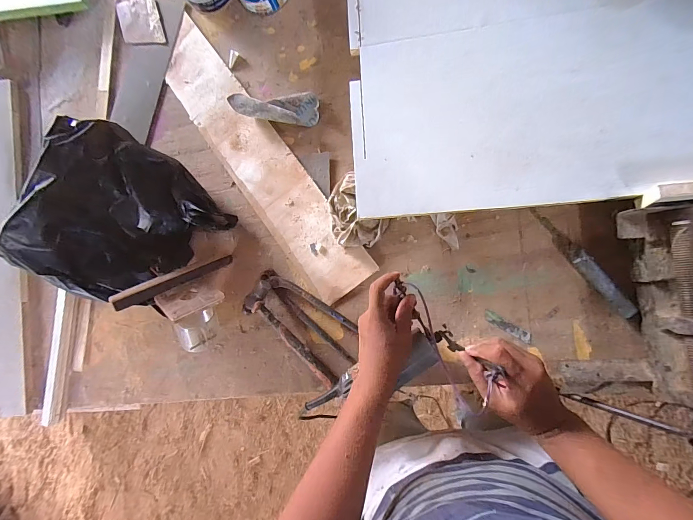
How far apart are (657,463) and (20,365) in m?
1.86

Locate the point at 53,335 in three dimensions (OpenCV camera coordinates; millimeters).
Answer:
(-610, 157, 697)

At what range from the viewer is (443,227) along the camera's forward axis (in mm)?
570

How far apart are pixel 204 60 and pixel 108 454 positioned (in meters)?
1.70

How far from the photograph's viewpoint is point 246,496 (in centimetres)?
139.3

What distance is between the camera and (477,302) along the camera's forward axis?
0.57 m

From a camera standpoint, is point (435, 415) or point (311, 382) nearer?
point (311, 382)

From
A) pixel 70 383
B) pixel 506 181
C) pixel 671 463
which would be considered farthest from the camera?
pixel 671 463

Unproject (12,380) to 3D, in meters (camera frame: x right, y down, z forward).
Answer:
(-0.716, 0.257, 0.717)

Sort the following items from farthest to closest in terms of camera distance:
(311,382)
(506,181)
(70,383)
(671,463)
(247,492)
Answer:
(247,492) → (671,463) → (70,383) → (311,382) → (506,181)

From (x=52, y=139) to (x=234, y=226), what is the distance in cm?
29.7

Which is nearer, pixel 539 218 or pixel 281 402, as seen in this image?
pixel 539 218

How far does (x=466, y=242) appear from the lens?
0.57m

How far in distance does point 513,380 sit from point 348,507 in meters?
0.24

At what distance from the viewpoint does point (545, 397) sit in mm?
407

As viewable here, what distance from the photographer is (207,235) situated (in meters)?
0.65

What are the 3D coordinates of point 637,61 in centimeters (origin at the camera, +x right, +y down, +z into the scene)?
(41.3, -28.0, 47.5)

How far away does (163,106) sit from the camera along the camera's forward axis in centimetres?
68.7

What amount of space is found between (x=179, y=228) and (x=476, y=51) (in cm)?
59.5

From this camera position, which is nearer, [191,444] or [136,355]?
[136,355]

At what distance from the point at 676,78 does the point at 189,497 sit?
195.1 cm

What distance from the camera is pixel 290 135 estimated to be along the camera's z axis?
63.7cm

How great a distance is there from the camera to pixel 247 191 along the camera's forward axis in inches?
25.54
